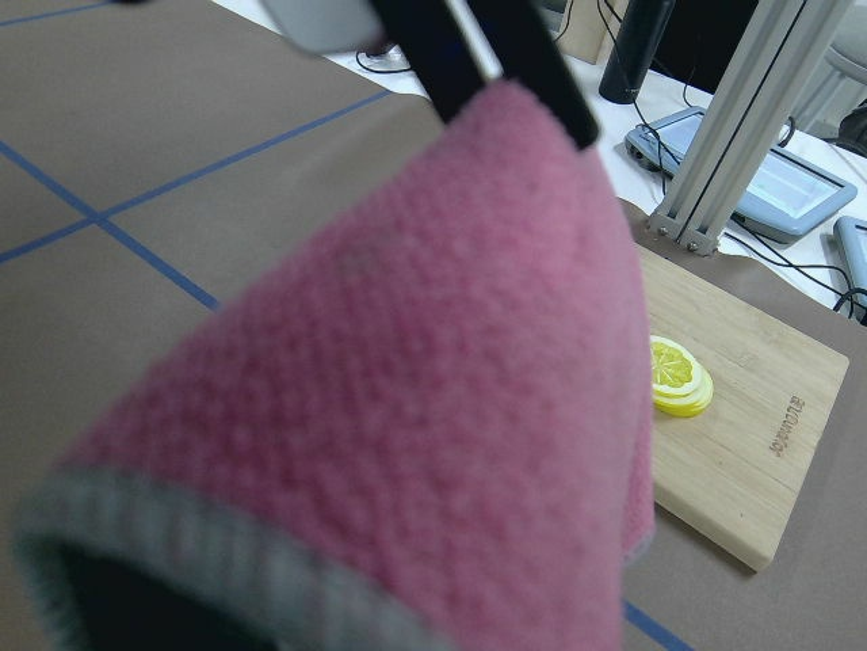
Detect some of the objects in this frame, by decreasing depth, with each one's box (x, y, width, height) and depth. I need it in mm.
1. black cylinder: [599, 0, 76, 104], 1051 mm
2. yellow lemon slice: [650, 335, 52, 62], 459 mm
3. wooden cutting board: [638, 247, 210, 324], 427 mm

